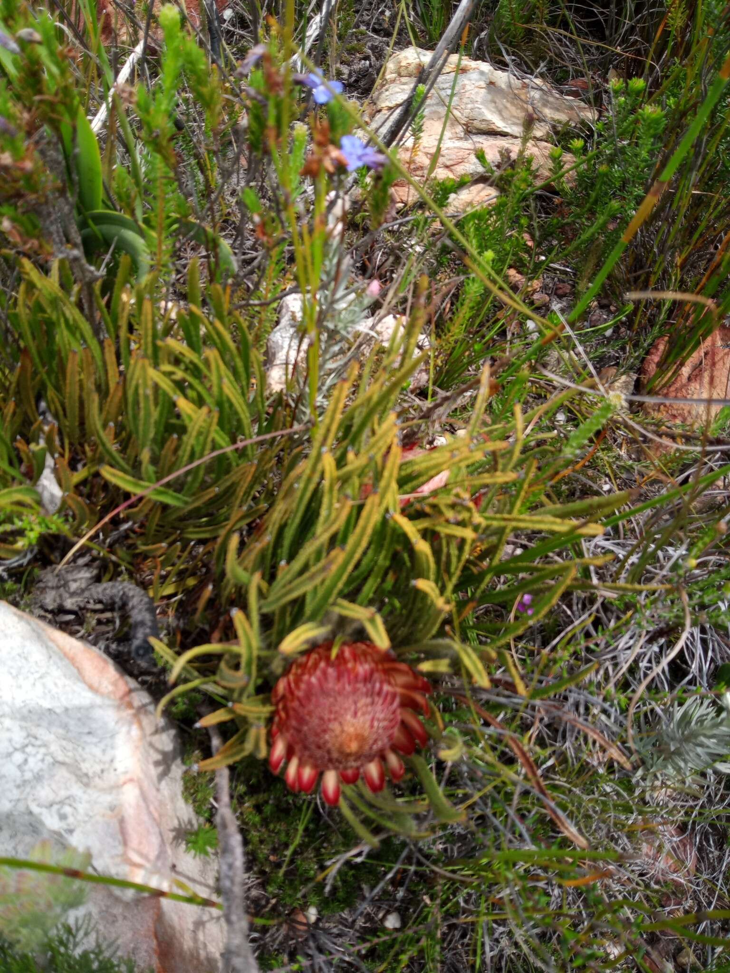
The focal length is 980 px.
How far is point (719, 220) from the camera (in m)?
0.584
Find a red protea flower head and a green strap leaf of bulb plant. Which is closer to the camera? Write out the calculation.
Red protea flower head: at (347, 718), depth ≈ 37.8 cm
Green strap leaf of bulb plant: at (88, 164), depth ≈ 44.7 cm
Comparison: 37.8 < 44.7
Answer: red protea flower head
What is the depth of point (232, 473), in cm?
43.5
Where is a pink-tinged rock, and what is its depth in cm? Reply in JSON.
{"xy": [473, 117], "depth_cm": 68.8}
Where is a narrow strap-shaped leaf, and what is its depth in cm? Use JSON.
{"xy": [142, 488], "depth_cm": 42.0}
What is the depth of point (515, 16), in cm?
68.3
